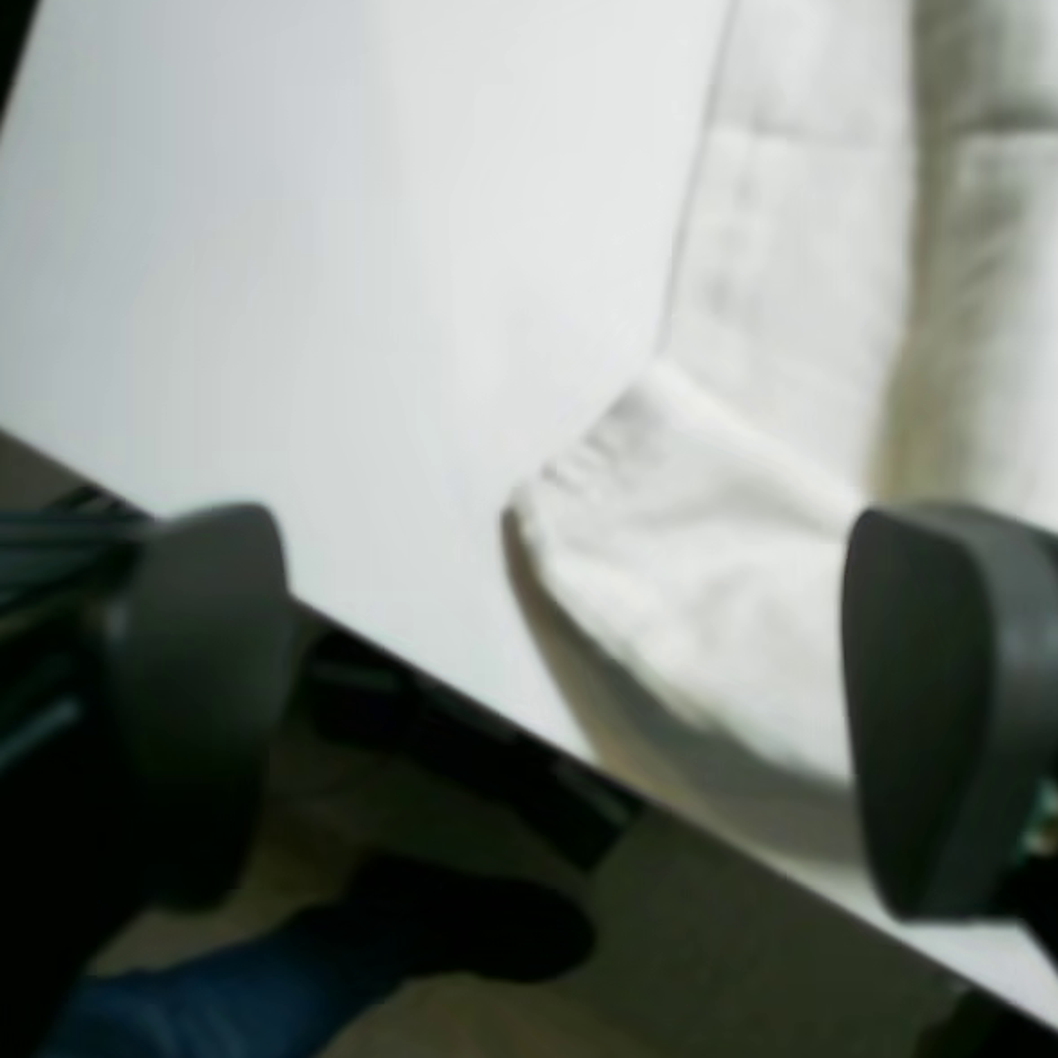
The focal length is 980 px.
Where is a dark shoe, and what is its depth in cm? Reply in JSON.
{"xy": [505, 927], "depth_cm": 100.1}
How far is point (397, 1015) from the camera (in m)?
1.094
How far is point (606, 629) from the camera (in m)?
0.208
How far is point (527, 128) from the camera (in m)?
0.206
